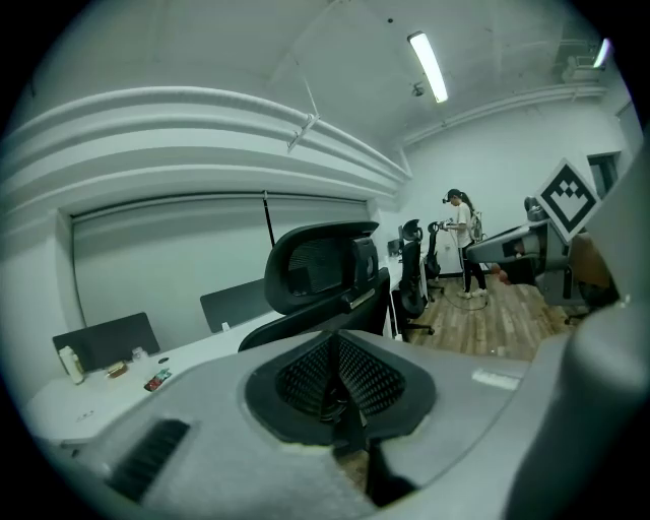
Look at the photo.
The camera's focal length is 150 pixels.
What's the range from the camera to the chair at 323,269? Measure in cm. About 31.0 centimetres.
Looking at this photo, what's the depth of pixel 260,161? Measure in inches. Roughly 43.3 inches from the viewpoint.
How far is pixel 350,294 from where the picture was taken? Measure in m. I'd say 0.307 metres.
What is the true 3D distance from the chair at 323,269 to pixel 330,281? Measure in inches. roughly 1.3 inches
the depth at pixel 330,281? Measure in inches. It's about 12.6 inches away.
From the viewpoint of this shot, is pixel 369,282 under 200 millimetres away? no
